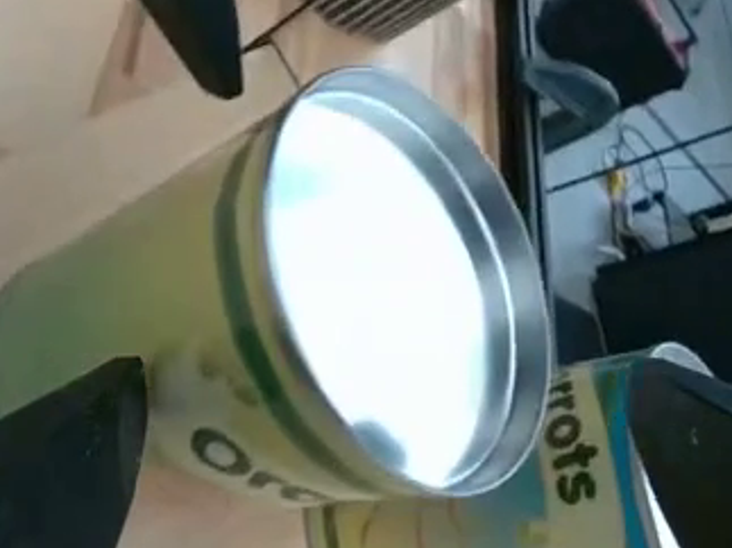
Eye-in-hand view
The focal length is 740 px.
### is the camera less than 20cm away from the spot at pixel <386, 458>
yes

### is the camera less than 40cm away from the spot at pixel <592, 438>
yes

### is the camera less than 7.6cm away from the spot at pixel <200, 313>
no

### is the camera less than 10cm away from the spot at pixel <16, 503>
yes

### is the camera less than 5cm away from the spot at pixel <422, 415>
no

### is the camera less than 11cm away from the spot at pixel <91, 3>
no

